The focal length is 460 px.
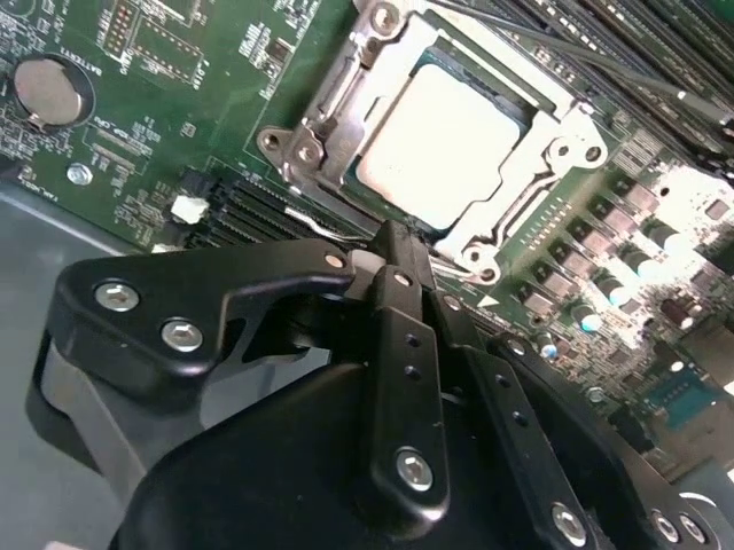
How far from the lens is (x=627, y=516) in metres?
0.079

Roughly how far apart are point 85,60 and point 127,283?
0.112m

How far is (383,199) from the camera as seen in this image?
0.540ft

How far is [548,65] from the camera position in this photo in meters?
0.143

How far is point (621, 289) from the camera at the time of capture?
0.571 ft

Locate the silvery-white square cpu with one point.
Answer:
(440, 144)

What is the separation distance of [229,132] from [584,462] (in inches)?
5.55

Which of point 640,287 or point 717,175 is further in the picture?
point 640,287

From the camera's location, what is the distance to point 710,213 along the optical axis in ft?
0.547

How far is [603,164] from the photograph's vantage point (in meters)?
0.159

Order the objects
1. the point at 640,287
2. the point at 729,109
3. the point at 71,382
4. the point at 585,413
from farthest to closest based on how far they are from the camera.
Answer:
the point at 640,287, the point at 729,109, the point at 585,413, the point at 71,382

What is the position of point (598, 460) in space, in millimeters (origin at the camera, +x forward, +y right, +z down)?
(92, 47, 38)

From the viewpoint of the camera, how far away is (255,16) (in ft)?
0.453

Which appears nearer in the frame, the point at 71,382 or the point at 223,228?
the point at 71,382

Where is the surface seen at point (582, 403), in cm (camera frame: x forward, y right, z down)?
(10.7, 5.1, 3.1)

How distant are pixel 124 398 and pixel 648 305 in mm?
195

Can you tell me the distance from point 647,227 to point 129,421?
0.180 meters

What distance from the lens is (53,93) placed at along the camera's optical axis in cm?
14.3
